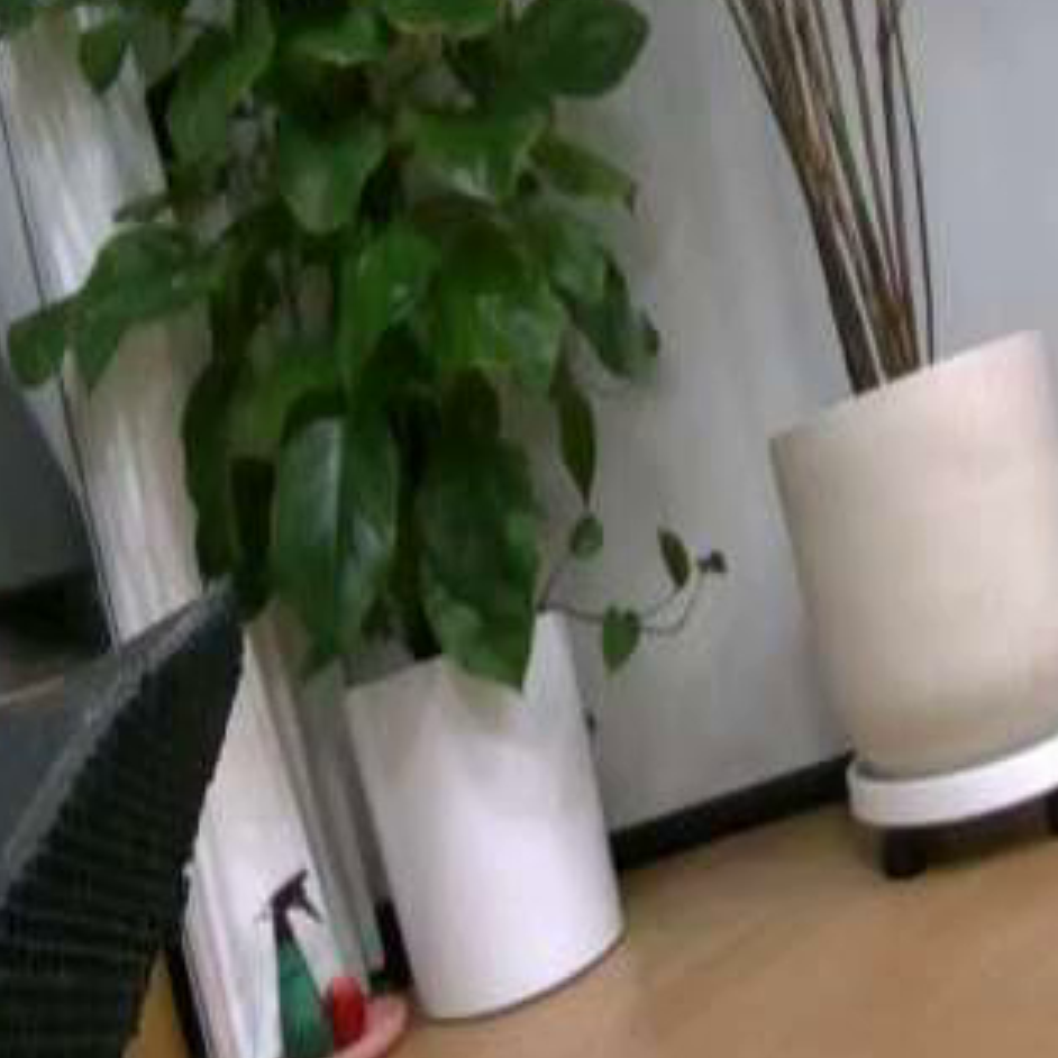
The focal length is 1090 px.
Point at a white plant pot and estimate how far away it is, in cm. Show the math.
Pixel: (480, 769)
Edge pixels: (381, 847), (597, 793)
Span in the image = √((597 − 381)² + (847 − 793)²) = 223 px
Physical span ≈ 34.4 cm
Depth = focal length × physical span ÷ span in the image = 1090 × 34.4 ÷ 223 = 168.1 cm
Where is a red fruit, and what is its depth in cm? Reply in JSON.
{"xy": [345, 1002], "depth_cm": 172.9}
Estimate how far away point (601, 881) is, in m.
1.739
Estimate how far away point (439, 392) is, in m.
1.569
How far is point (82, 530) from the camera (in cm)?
208.0
